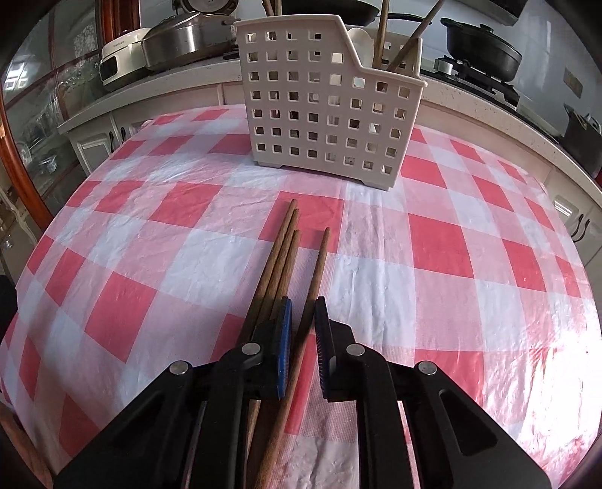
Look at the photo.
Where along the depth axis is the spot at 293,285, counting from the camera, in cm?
14.3 centimeters
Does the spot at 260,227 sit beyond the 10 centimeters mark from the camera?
Yes
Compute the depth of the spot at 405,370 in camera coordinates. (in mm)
69 millimeters
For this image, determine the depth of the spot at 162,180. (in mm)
219 millimeters
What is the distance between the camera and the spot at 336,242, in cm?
16.5 centimeters
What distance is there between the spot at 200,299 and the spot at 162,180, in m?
0.165 meters
